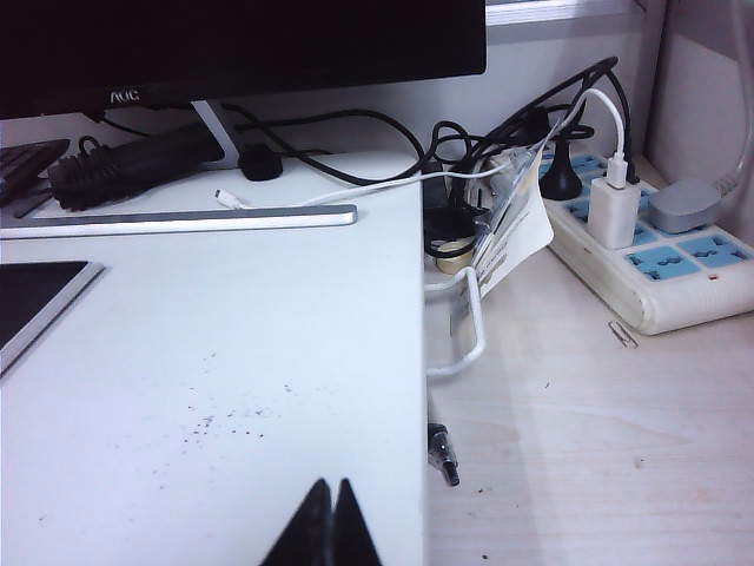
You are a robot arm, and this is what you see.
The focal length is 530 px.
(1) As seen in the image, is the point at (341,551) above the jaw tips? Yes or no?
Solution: no
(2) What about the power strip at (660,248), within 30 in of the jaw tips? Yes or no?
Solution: yes
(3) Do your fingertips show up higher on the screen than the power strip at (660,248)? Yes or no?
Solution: no
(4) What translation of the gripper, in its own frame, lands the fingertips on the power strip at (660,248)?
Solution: 7.6 in right; 3.6 in down; 10.5 in forward
